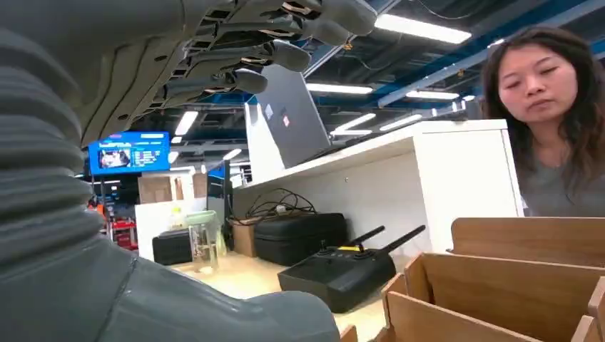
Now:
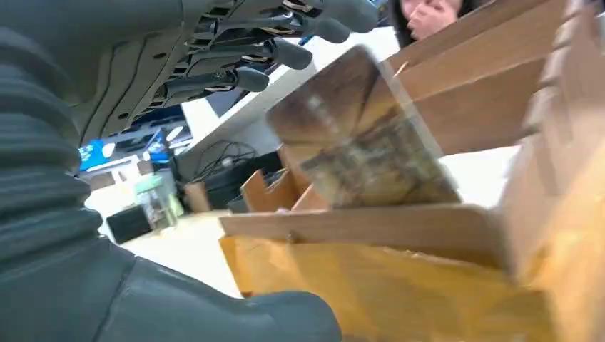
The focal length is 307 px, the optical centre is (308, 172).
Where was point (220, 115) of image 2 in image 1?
[287, 167]
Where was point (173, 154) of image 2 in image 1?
[230, 188]
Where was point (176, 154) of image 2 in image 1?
[233, 188]
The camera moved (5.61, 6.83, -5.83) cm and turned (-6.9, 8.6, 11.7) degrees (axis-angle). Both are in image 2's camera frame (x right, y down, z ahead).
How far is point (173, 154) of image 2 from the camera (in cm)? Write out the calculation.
In image 1: (230, 188)
Lens distortion: small
Without the rotation = (230, 188) rotated by (6.9, -8.6, -11.7) degrees = (180, 172)
Shift in y = 172 − 154 = 18 px
Pixels from centre = 172 − 172 = 0 px
Depth = (focal length × move down − pixels from centre × move ahead) ÷ shift = (307 × 6.83 − 0 × (-5.83)) ÷ 18 = (2096.81 − 0) ÷ 18 = 2096.81 ÷ 18 = 116.5 cm
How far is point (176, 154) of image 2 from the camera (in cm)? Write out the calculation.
In image 1: (233, 188)
Lens distortion: small
Without the rotation = (233, 188) rotated by (6.9, -8.6, -11.7) degrees = (184, 172)
Shift in y = 172 − 154 = 18 px
Pixels from centre = 172 − 172 = 0 px
Depth = (focal length × move down − pixels from centre × move ahead) ÷ shift = (307 × 6.83 − 0 × (-5.83)) ÷ 18 = (2096.81 − 0) ÷ 18 = 2096.81 ÷ 18 = 116.5 cm
